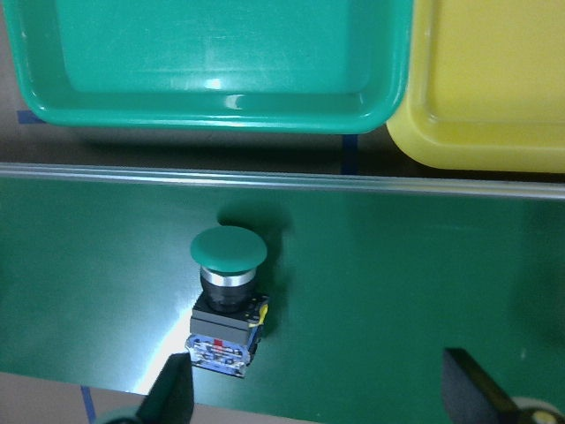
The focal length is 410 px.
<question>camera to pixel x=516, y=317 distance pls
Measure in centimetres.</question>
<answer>Around 20.9 cm.</answer>
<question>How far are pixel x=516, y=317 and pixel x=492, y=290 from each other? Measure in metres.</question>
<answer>Just about 0.020 m.</answer>
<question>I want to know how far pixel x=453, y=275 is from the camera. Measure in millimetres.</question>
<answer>209 mm from the camera.</answer>
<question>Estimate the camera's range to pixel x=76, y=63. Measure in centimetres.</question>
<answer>28.3 cm from the camera.</answer>
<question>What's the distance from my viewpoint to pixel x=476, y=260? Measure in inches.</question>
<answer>Around 8.1 in.</answer>
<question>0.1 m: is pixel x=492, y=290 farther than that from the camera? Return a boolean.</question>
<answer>true</answer>
